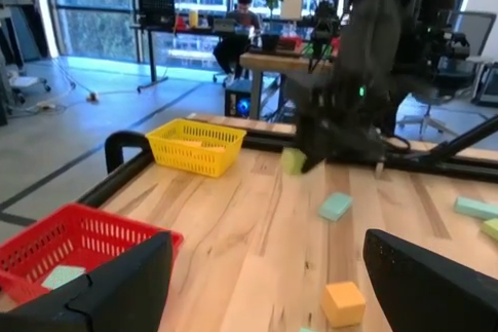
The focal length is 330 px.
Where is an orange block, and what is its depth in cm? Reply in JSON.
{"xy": [342, 301], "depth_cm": 31.2}
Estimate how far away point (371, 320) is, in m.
0.330
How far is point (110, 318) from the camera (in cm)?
6.6
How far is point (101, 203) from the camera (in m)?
0.484
